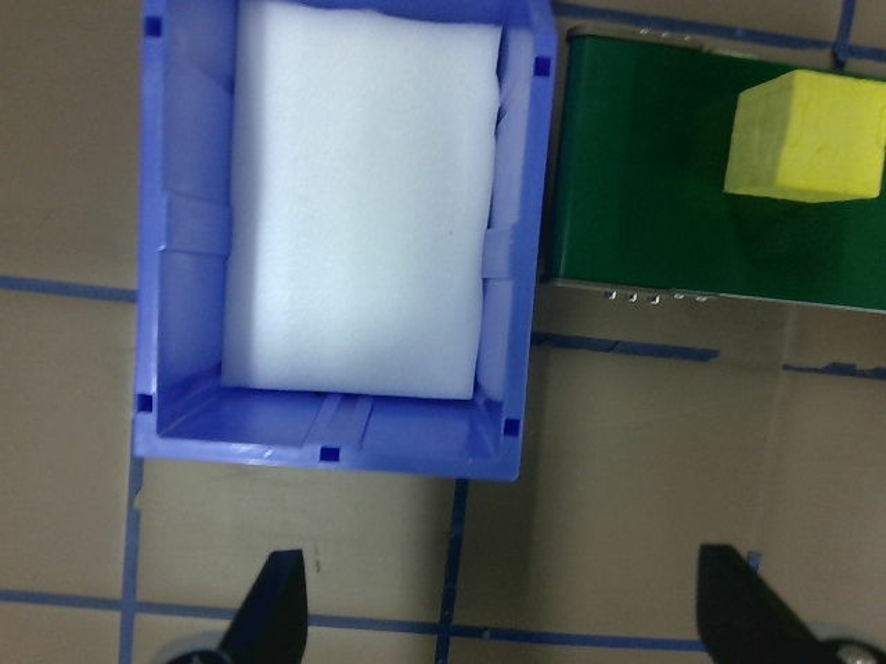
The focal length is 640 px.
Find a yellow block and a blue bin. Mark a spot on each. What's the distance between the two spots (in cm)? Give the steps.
Yellow block: at (810, 127), depth ≈ 34.3 cm
Blue bin: at (188, 418), depth ≈ 35.9 cm
Difference in the image plane ≈ 37.5 cm
Depth difference = 35.9 − 34.3 = 1.6 cm
Straight-line distance = √(difference in the image plane² + depth difference²) = √(37.5² + 1.6²) = 37.5 cm
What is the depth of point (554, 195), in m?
0.398
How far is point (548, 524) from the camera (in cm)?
48.5
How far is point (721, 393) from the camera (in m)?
0.481
